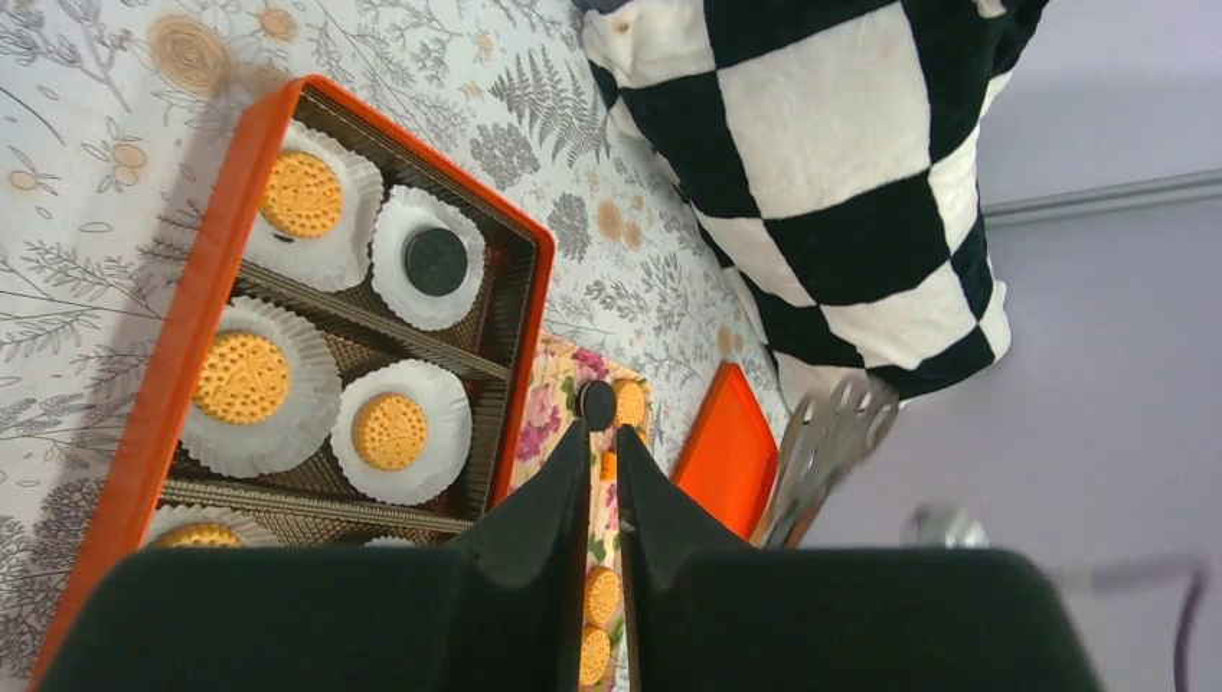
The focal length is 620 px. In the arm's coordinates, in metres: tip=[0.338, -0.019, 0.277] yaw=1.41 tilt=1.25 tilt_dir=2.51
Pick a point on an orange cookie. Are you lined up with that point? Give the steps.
Orange cookie: pixel (392, 424)
Going straight down, the gripper lands at: (193, 432)
Gap right in the image ≈ 0.111 m
Gap up in the image ≈ 0.006 m
Image right, in the arm's axes = (cos(yaw), sin(yaw)) = (cos(1.41), sin(1.41)) = (0.160, 0.987)
Image up, in the arm's axes = (-sin(yaw), cos(yaw)) = (-0.987, 0.160)
Move = gap right × image right + gap up × image up = 0.111 × (0.160, 0.987) + 0.006 × (-0.987, 0.160) = (0.012, 0.111) m
Goal = tip + move = (0.338, -0.019) + (0.012, 0.111) = (0.350, 0.092) m
Length of the move = √(0.012² + 0.111²) = 0.112 m
Lined up (within 0.02 m)? 0.112 ≥ 0.02, so no
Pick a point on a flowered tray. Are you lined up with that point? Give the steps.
Flowered tray: pixel (571, 366)
Going straight down, the gripper lands at: (193, 432)
Gap right in the image ≈ 0.292 m
Gap up in the image ≈ 0.060 m
Image right, in the arm's axes = (cos(yaw), sin(yaw)) = (cos(1.41), sin(1.41)) = (0.160, 0.987)
Image up, in the arm's axes = (-sin(yaw), cos(yaw)) = (-0.987, 0.160)
Move = gap right × image right + gap up × image up = 0.292 × (0.160, 0.987) + 0.060 × (-0.987, 0.160) = (-0.012, 0.298) m
Goal = tip + move = (0.338, -0.019) + (-0.012, 0.298) = (0.326, 0.279) m
Length of the move = √((-0.012)² + 0.298²) = 0.298 m
Lined up (within 0.02 m)? 0.298 ≥ 0.02, so no
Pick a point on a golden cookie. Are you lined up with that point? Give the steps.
Golden cookie: pixel (244, 382)
Going straight down, the gripper lands at: (193, 432)
Gap right in the image ≈ 0.021 m
Gap up in the image ≈ 0.026 m
Image right, in the arm's axes = (cos(yaw), sin(yaw)) = (cos(1.41), sin(1.41)) = (0.160, 0.987)
Image up, in the arm's axes = (-sin(yaw), cos(yaw)) = (-0.987, 0.160)
Move = gap right × image right + gap up × image up = 0.021 × (0.160, 0.987) + 0.026 × (-0.987, 0.160) = (-0.022, 0.025) m
Goal = tip + move = (0.338, -0.019) + (-0.022, 0.025) = (0.316, 0.006) m
Length of the move = √((-0.022)² + 0.025²) = 0.033 m
Lined up (within 0.02 m)? 0.033 ≥ 0.02, so no
